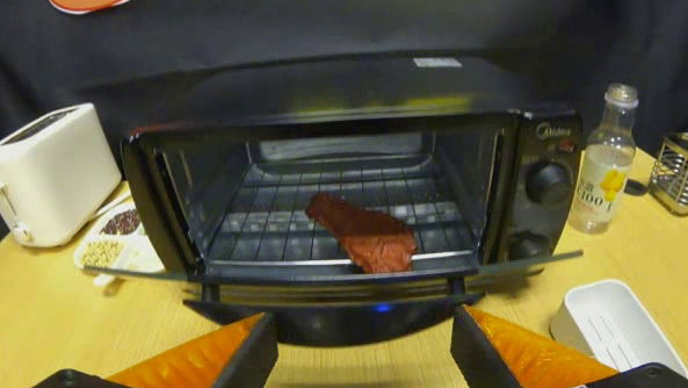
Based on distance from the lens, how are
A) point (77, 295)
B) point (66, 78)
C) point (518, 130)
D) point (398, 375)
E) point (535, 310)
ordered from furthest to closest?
1. point (66, 78)
2. point (77, 295)
3. point (535, 310)
4. point (398, 375)
5. point (518, 130)

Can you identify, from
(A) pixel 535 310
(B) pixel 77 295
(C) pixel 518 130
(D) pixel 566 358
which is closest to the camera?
(D) pixel 566 358

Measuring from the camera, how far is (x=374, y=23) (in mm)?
508

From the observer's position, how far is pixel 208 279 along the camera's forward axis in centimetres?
29.4

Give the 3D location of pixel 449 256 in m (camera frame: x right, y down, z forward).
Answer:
(0.085, 0.059, 0.290)

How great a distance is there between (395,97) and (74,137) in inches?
17.50

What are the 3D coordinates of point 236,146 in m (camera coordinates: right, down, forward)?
(-0.121, -0.058, 0.399)

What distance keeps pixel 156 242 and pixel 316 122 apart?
17.7cm

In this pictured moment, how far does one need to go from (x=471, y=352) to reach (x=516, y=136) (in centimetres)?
15.8

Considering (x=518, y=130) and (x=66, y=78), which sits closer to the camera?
(x=518, y=130)

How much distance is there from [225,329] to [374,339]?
173 millimetres

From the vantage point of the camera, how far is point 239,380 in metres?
0.10

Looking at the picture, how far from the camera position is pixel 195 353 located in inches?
4.36

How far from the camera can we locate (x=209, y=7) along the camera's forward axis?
0.48 m

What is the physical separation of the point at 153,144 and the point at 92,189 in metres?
0.33

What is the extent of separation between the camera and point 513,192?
0.24 meters

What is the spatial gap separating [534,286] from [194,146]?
0.31 meters

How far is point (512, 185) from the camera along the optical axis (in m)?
0.23

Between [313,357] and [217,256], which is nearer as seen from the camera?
[313,357]

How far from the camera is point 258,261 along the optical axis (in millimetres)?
305

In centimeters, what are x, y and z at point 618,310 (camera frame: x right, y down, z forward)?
(22.5, 11.8, 23.3)

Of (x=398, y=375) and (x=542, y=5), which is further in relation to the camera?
(x=542, y=5)

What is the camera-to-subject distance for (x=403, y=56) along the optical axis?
1.747ft
